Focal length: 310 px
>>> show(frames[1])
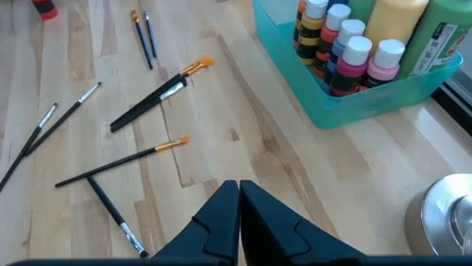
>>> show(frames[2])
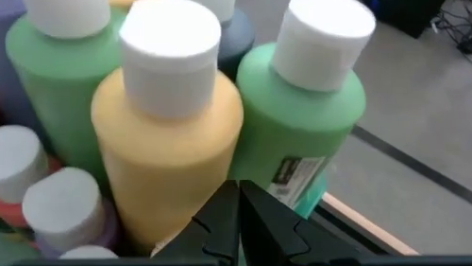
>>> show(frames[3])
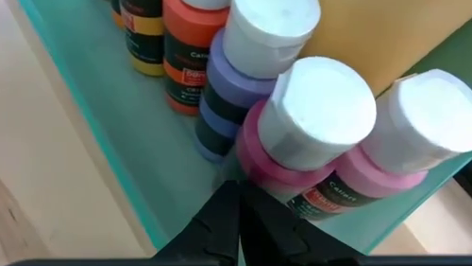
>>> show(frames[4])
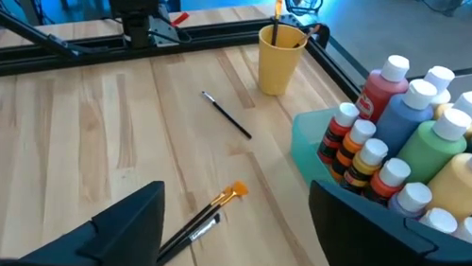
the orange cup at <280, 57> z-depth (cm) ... 52.5
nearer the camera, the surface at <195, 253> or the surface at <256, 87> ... surface at <195, 253>
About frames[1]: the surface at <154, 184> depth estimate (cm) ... 35.4
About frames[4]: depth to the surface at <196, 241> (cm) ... 37.9
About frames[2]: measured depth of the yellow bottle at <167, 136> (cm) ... 8.7
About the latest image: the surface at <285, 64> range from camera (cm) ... 53.8
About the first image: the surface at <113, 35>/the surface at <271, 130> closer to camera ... surface at <271, 130>
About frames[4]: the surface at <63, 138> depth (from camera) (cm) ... 47.2
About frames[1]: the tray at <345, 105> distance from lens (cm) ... 36.7
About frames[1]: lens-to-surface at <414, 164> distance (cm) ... 37.3
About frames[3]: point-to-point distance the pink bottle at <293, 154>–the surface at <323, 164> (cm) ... 1.0
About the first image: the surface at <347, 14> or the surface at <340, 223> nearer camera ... surface at <340, 223>
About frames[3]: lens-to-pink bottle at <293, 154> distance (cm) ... 8.5
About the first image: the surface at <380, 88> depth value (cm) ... 36.4
